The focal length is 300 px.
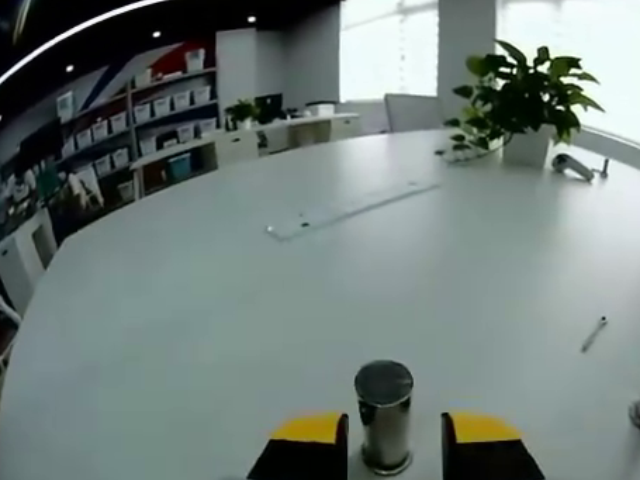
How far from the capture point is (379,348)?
181mm

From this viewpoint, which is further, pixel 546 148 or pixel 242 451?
pixel 546 148

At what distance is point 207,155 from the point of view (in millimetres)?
3001

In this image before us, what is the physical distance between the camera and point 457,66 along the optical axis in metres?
2.25

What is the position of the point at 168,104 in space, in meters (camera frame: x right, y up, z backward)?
(-2.518, 2.176, -3.972)

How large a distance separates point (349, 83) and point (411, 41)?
1.19 meters

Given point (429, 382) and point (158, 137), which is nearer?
point (429, 382)

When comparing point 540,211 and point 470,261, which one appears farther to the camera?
point 540,211

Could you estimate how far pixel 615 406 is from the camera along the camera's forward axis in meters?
0.09

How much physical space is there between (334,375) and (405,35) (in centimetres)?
360.7

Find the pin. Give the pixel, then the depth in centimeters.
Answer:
[384, 417], 8.4 centimeters

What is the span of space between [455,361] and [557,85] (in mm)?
788

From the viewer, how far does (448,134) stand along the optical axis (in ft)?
3.73

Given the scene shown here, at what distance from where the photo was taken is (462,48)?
2.13 m

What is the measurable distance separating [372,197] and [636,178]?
4.066 feet

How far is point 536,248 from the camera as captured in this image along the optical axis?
10.43 inches

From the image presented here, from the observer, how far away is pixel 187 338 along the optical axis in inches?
8.42

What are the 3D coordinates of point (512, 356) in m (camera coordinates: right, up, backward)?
(0.122, -0.074, -0.151)
